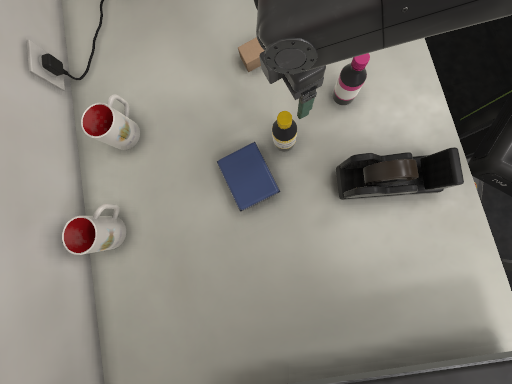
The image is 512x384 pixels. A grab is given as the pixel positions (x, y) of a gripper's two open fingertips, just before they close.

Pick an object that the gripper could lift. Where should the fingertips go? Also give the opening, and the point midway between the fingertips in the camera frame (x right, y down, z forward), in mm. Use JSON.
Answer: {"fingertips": [[98, 142], [117, 108]], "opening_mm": 90, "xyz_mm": [-346, -155, 546]}

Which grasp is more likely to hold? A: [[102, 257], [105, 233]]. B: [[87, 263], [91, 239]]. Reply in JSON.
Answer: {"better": "B", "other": "finger_hits_object"}

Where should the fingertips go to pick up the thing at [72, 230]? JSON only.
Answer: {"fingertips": [[90, 214], [97, 253]]}

